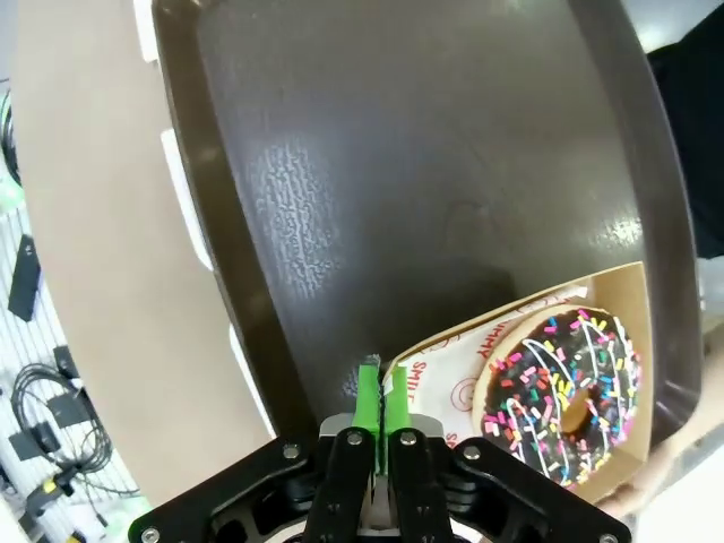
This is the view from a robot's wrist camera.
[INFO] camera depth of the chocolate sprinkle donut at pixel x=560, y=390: 16.1 cm
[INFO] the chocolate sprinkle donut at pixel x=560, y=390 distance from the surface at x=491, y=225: 10.3 cm
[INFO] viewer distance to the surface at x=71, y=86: 40.3 cm
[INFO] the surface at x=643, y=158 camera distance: 23.8 cm
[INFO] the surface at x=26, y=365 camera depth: 56.4 cm
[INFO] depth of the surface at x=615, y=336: 16.7 cm
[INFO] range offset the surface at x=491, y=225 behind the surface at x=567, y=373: 6.3 cm
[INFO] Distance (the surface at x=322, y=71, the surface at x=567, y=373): 19.7 cm
